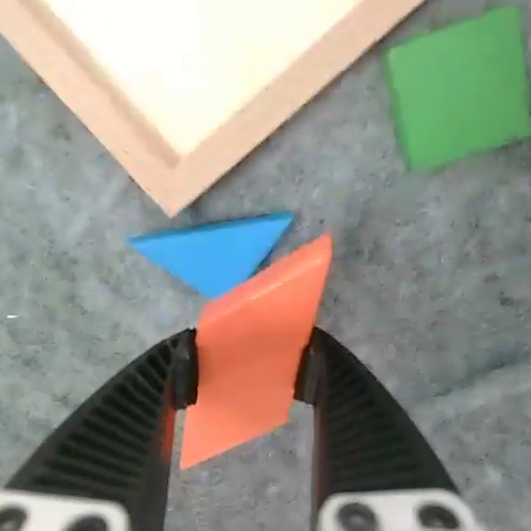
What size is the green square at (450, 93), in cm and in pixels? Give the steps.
True span ≈ 3.7 cm
Edges: (394, 112), (526, 68)
Apparent span = √((526 − 394)² + (112 − 68)²) = 139 px
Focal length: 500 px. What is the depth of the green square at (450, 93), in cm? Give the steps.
Depth = focal length × true span / apparent span = 500 × 3.7 / 139 = 13.3 cm
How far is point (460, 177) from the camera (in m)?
0.155
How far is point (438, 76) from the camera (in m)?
0.137
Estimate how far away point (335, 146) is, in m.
0.150
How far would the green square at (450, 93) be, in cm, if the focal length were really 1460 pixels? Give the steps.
Depth = focal length × true span / apparent span = 1460 × 3.7 / 139 = 38.9 cm
